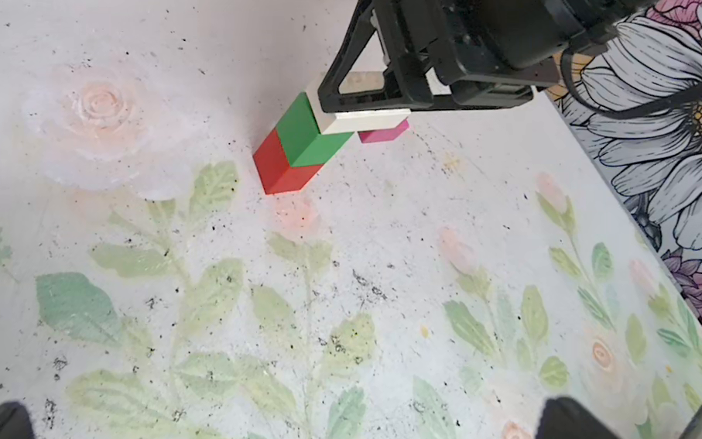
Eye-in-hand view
[INFO] point x=536, y=252 depth estimate (mm): 533
[INFO] d(point x=536, y=252, point x=313, y=347) (mm): 275
[INFO] more remote of point x=443, y=423 and point x=43, y=248: point x=443, y=423
